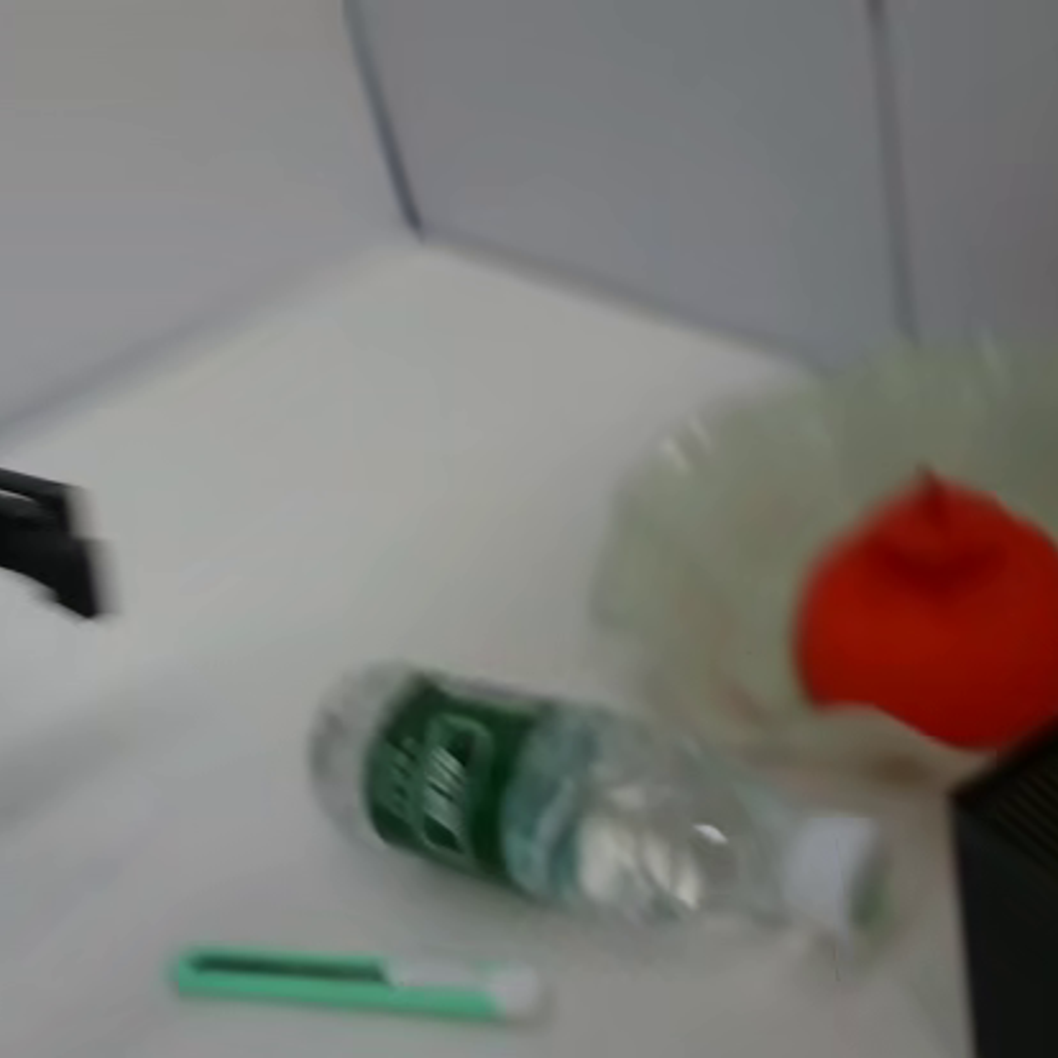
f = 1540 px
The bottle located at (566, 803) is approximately 57 mm in width.
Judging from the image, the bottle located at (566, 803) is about 180 mm long.
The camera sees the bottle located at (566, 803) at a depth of 441 mm.
